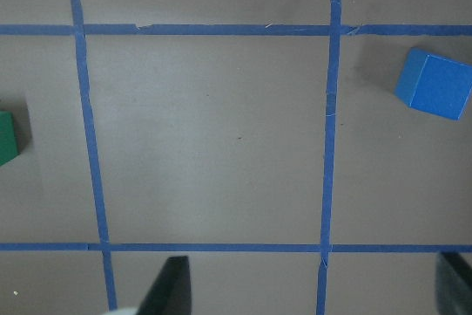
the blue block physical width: 6.4 cm
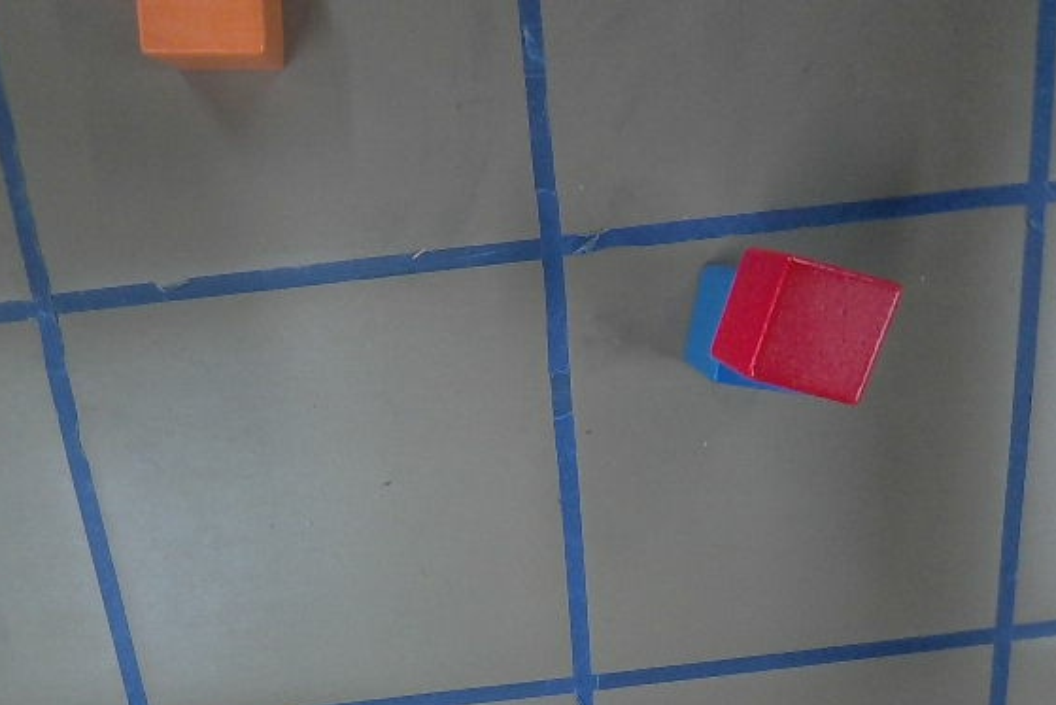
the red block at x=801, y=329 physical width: 6.2 cm
